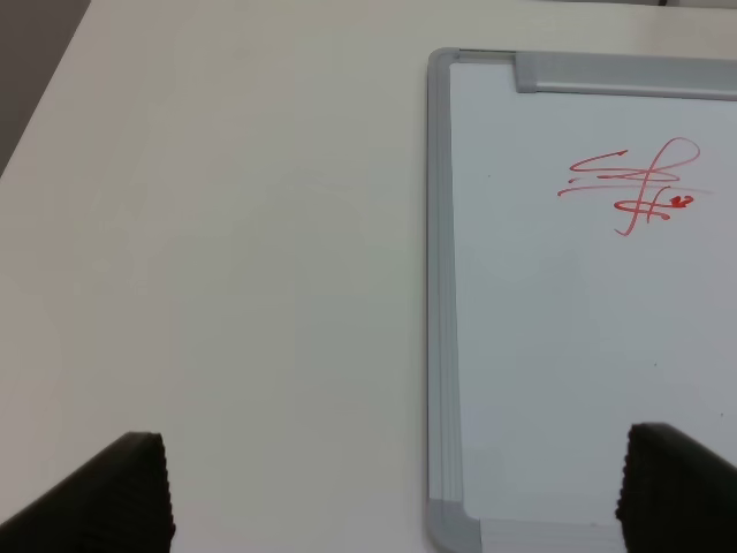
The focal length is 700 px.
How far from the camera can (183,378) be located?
0.379m

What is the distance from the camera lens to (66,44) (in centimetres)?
56.1

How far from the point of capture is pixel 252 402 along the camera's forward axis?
0.371 meters

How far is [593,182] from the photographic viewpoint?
476 millimetres

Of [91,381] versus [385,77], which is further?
[385,77]

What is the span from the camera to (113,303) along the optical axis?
0.407 meters

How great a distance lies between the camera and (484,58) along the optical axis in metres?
0.551

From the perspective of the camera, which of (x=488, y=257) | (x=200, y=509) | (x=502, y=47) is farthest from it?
(x=502, y=47)

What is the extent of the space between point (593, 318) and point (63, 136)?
14.72 inches

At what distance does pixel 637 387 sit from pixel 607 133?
8.16 inches

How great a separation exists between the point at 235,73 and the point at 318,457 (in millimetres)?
320

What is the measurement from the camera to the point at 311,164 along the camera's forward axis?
48.2 centimetres

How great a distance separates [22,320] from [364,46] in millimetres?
330

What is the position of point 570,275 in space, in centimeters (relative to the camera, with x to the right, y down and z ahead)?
(12.0, -0.3, 42.9)

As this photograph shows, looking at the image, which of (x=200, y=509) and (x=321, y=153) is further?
(x=321, y=153)

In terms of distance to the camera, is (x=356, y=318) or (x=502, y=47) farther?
(x=502, y=47)

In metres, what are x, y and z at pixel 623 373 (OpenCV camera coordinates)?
(0.138, 0.052, 0.388)

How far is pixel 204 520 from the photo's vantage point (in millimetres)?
334

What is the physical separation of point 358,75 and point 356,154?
0.293ft

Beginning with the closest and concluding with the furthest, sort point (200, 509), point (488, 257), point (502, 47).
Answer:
point (200, 509)
point (488, 257)
point (502, 47)

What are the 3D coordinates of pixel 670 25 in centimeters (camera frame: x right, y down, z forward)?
(24.9, -21.4, 59.3)

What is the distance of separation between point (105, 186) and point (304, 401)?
20.9 cm

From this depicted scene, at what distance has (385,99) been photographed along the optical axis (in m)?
0.527
